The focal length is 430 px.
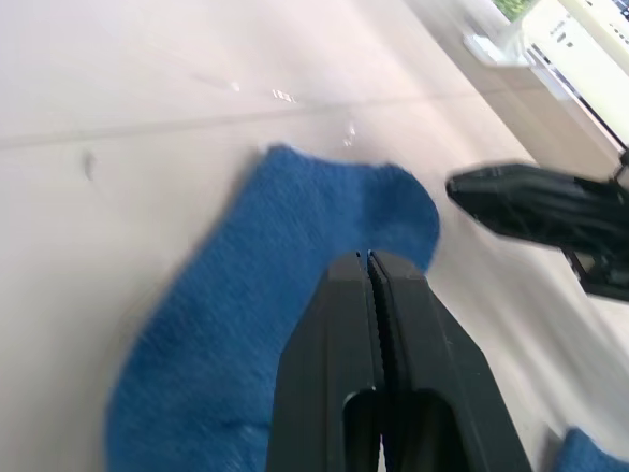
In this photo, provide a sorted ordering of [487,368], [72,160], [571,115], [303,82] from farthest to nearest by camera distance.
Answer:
[571,115], [303,82], [72,160], [487,368]

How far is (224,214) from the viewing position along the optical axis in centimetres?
15.9

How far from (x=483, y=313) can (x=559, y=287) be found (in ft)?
0.290

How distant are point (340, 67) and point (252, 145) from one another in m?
0.116

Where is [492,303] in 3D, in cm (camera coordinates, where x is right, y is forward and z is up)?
(9.2, 21.5, -3.5)

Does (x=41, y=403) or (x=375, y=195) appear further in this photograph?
(x=375, y=195)

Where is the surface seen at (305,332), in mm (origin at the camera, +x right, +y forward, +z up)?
(-1, 69, -16)

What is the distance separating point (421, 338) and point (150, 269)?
96 mm

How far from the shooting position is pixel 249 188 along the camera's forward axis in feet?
0.561

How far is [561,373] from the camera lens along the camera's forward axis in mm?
214

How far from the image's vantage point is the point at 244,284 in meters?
0.146

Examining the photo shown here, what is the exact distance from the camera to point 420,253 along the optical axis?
19.9 cm

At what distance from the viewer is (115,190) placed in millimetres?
143

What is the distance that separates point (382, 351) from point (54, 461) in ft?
0.274

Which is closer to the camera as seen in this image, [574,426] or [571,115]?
[574,426]

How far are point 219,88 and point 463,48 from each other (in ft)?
1.034

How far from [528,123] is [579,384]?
0.880 feet

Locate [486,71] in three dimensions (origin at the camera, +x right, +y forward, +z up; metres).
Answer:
(0.173, 0.417, 0.165)

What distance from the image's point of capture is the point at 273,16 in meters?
0.260

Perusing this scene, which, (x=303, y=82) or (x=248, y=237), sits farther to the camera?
(x=303, y=82)

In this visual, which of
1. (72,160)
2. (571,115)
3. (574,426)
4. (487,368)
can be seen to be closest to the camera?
(487,368)

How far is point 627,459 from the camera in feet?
0.662

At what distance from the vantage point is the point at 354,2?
0.340m
